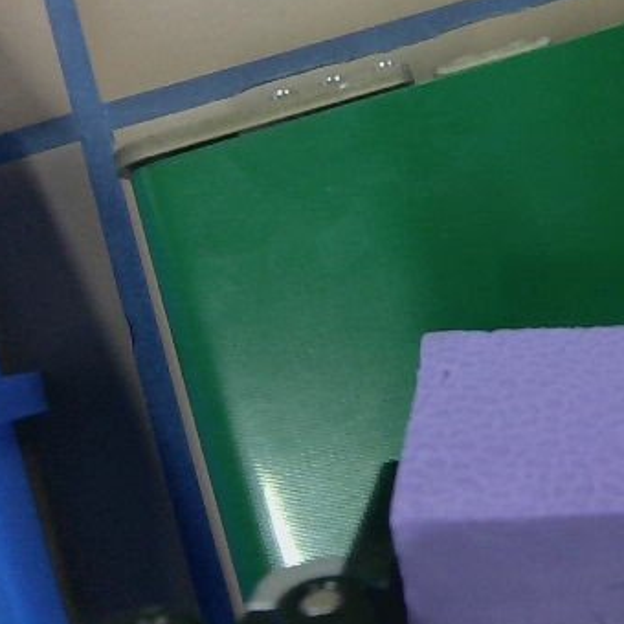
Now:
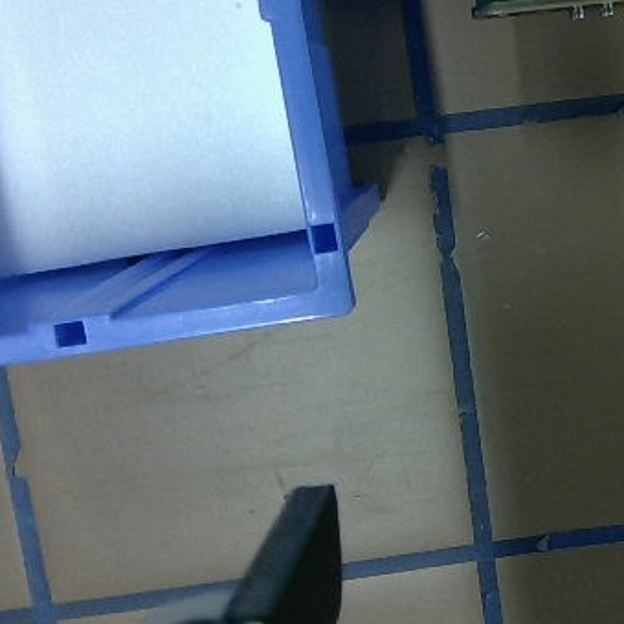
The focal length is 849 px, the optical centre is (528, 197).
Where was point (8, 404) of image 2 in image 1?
out of view
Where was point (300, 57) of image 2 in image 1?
out of view
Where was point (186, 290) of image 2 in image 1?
out of view
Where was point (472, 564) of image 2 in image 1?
out of view
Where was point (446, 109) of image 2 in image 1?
out of view
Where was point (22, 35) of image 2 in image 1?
out of view
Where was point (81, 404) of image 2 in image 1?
out of view
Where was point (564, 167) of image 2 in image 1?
out of view
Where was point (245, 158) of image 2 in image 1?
out of view
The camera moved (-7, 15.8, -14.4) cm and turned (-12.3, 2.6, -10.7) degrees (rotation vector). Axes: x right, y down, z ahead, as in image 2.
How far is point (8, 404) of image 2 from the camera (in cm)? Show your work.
Match in image 1: out of view, so can't triangulate
Estimated depth ≈ 44.6 cm
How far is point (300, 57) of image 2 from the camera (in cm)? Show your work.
Match in image 1: out of view, so can't triangulate
Estimated depth ≈ 30.1 cm
